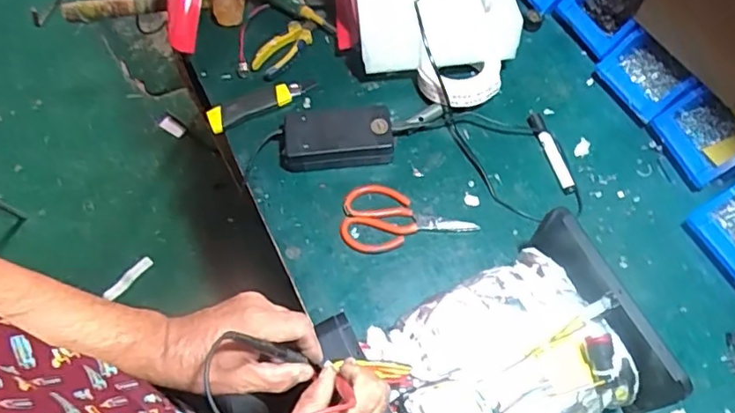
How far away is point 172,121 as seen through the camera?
1635mm

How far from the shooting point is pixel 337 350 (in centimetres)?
56.4

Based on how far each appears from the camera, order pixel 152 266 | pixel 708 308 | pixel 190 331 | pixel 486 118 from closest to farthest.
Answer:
pixel 190 331
pixel 708 308
pixel 486 118
pixel 152 266

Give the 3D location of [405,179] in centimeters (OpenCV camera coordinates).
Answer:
(5.5, -3.9, 80.8)

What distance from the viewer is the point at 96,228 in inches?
59.35

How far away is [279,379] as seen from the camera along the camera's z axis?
1.618ft

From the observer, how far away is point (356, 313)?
74.0 cm

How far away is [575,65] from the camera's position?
0.882m

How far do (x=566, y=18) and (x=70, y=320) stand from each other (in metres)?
0.795

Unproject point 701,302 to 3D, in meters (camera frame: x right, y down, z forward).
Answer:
(0.427, 0.123, 0.724)

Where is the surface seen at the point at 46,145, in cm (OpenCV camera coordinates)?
(-87.9, -16.7, 159.3)

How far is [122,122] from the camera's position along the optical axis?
5.401 ft

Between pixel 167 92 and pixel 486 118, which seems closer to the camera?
pixel 486 118

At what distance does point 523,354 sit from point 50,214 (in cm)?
137.5

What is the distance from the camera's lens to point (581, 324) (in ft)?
1.934

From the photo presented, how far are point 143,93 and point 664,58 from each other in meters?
1.346

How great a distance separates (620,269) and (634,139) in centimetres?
20.4

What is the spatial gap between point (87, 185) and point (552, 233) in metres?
1.310

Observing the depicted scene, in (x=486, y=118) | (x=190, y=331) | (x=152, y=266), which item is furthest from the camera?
(x=152, y=266)

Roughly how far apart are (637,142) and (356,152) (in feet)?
1.340

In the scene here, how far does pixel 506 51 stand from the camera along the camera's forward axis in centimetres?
84.6

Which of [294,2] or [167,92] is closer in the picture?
[294,2]
